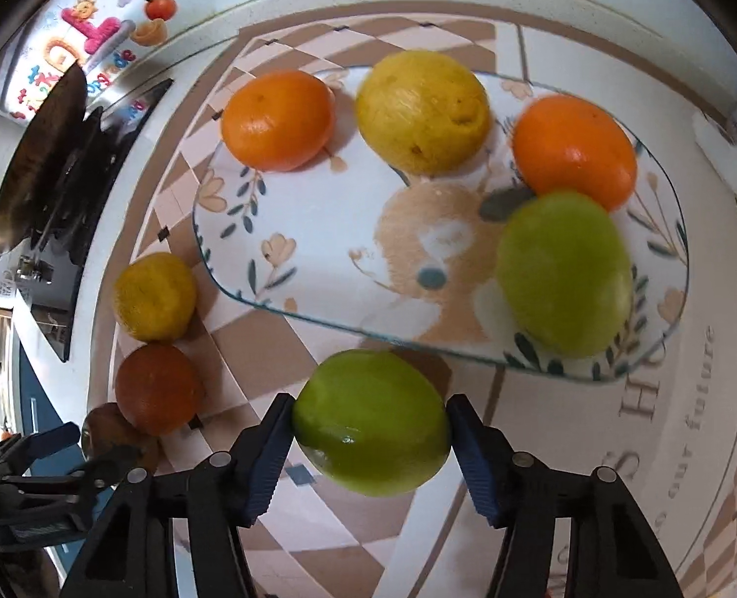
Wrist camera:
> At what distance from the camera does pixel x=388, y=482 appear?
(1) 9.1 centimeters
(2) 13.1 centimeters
1
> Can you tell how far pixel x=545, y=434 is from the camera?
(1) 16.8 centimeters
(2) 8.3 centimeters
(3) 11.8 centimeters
3
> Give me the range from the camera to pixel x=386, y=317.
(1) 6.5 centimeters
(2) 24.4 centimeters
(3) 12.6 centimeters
3
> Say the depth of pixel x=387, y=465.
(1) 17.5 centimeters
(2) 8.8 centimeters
2
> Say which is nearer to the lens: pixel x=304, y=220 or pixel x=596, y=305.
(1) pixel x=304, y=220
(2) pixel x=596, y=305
2
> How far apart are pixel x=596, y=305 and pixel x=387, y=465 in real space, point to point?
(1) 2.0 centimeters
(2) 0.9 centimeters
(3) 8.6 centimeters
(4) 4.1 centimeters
3
